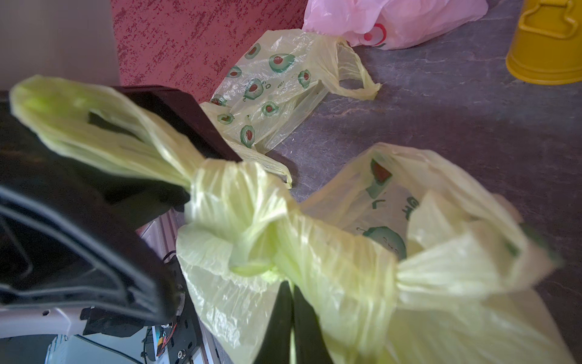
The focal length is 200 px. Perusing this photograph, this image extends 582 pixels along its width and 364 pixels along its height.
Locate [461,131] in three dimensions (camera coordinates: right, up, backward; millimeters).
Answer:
(227, 57, -266)

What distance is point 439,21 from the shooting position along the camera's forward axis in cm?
30.2

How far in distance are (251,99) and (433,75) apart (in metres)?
0.39

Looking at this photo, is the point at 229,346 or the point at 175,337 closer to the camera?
the point at 229,346

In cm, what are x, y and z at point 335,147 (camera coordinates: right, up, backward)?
(8.6, 5.2, -36.6)

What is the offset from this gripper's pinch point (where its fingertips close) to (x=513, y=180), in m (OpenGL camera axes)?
(0.243, 0.048, -0.124)

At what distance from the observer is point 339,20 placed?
0.971 ft

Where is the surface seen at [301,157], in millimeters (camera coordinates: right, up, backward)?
(28, 39, -401)

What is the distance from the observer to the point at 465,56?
0.30 m

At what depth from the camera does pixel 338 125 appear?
382 millimetres

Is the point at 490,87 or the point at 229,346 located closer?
the point at 229,346

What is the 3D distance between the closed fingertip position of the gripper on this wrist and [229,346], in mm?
62

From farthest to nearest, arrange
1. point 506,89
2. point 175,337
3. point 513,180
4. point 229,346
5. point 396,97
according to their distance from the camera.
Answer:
point 175,337, point 396,97, point 506,89, point 513,180, point 229,346

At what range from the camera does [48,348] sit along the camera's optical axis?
62.6 centimetres

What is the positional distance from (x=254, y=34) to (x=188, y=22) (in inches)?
6.74

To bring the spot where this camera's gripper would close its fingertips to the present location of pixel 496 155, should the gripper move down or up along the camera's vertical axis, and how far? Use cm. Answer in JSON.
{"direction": "up", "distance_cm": 7.5}

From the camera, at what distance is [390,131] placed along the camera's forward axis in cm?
32.0

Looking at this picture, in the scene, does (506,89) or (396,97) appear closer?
(506,89)

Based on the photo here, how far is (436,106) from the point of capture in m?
0.30

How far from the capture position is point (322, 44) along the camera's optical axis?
39.4cm

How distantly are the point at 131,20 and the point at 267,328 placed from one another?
58.8 cm

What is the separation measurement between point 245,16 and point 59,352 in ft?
3.34

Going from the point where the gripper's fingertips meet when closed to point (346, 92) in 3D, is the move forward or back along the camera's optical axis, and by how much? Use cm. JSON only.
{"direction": "forward", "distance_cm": 22.8}

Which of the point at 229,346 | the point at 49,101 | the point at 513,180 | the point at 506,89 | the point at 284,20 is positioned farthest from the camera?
the point at 284,20

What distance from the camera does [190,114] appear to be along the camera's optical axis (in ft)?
0.34

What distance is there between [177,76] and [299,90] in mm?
311
